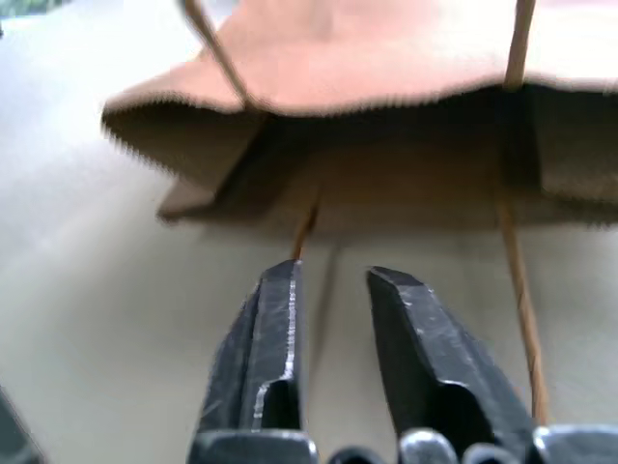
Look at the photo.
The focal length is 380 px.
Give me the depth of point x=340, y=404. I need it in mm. Approximately 105 mm.
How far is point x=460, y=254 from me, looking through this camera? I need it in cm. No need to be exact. Depth: 13 cm.
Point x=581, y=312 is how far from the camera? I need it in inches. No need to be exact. 4 in.
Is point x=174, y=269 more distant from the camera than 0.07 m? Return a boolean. True
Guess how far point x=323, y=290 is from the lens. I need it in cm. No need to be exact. 14 cm.
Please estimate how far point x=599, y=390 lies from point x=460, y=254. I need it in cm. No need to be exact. My estimate is 5 cm.
